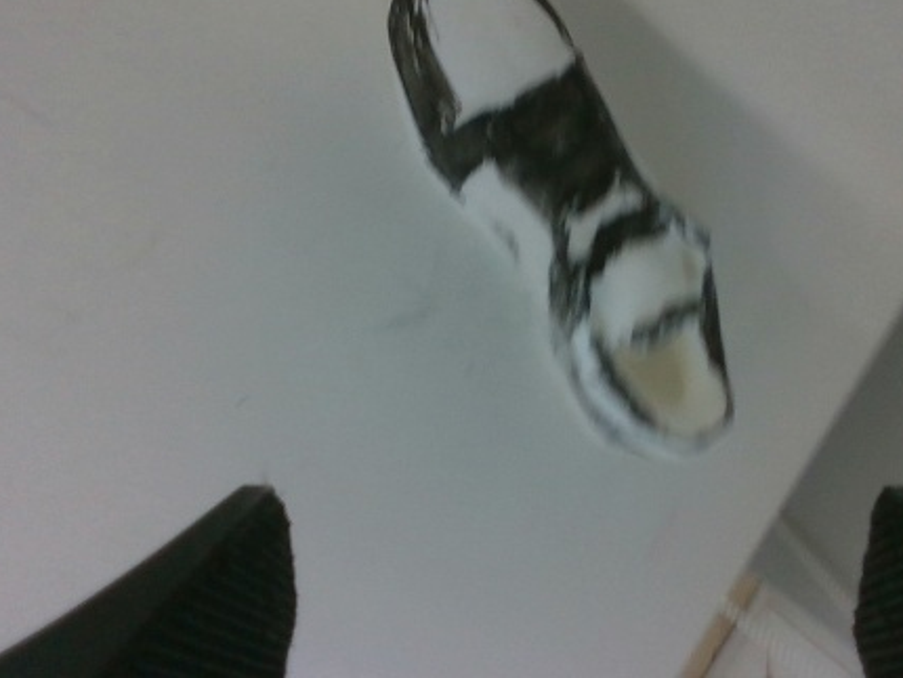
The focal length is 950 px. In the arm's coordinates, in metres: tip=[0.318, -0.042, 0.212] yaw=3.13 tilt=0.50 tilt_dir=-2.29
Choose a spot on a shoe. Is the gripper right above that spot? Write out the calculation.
Shoe: pixel (563, 196)
Where the gripper would land: (351, 424)
Gap right in the picture ≈ 0.045 m
Gap up in the picture ≈ 0.064 m
Picture right, in the arm's axes = (cos(yaw), sin(yaw)) = (cos(3.13), sin(3.13)) = (-1.000, 0.012)
Picture up, in the arm's axes = (-sin(yaw), cos(yaw)) = (-0.012, -1.000)
Move = gap right × picture right + gap up × picture up = 0.045 × (-1.000, 0.012) + 0.064 × (-0.012, -1.000) = (-0.046, -0.063) m
New position = tip + move = (0.318, -0.042) + (-0.046, -0.063) = (0.272, -0.105) m
Distance to move = √((-0.046)² + (-0.063)²) = 0.078 m
Lined up (within 0.02 m)? 0.078 ≥ 0.02, so no
